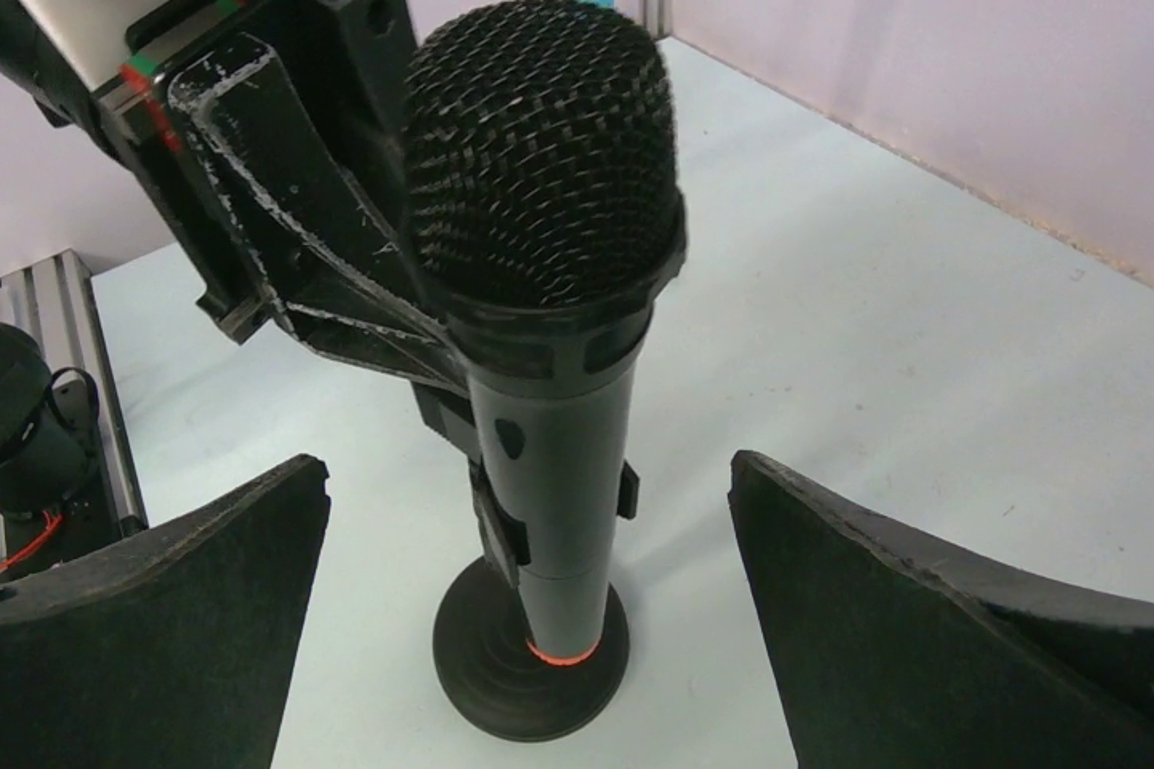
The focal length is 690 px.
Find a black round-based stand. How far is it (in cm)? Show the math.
Position in the image: (521, 697)
Edge pixels: (433, 636), (623, 677)
Apparent size = √((623 − 433)² + (677 − 636)²) = 194 px
Actual size ≈ 10.9 cm
Distance from the camera = focal length × actual size ÷ apparent size = 690 × 10.9 ÷ 194 = 38.8 cm
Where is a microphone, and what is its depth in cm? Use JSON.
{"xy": [545, 204], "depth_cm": 9.7}
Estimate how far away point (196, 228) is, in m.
0.181
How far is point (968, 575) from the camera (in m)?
0.081
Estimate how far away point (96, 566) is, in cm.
8.6
